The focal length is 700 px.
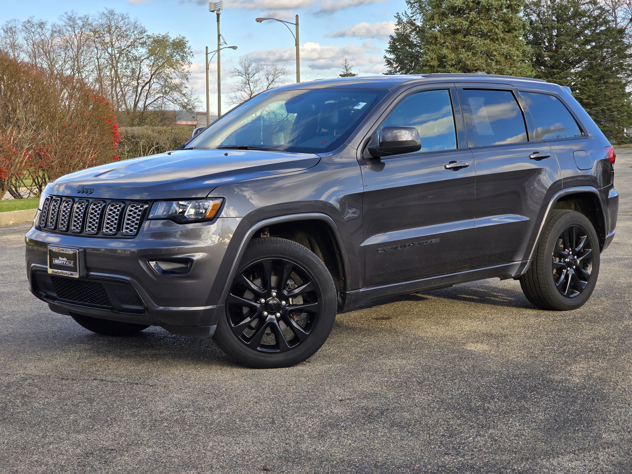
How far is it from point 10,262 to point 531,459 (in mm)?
7136

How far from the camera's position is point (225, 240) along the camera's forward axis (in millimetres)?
3975

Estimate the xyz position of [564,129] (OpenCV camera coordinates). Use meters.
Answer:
(2.10, -0.91, 5.96)

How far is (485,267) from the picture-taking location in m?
5.29

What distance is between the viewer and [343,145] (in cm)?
457

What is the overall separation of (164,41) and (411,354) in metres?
51.1

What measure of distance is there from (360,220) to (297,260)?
1.77ft

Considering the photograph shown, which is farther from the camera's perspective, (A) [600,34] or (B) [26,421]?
(A) [600,34]

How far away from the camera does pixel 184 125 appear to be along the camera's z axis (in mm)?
55500

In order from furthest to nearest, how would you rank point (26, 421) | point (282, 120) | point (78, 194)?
point (282, 120) → point (78, 194) → point (26, 421)

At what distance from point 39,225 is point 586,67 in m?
55.8

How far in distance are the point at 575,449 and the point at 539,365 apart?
1.29 m

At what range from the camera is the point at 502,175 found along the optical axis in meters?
5.28

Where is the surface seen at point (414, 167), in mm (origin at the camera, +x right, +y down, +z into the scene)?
(674, -475, 4785)

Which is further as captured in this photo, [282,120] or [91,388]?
[282,120]

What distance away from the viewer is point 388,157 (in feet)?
15.5

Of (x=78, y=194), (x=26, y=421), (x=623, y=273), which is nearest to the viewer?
(x=26, y=421)

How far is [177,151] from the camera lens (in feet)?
17.2

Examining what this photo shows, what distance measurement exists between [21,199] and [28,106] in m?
2.10

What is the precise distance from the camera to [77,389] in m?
3.98

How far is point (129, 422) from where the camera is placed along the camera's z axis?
349 cm

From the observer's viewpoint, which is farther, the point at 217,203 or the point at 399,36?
the point at 399,36

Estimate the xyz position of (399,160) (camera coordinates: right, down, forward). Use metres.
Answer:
(0.56, -0.51, 4.74)
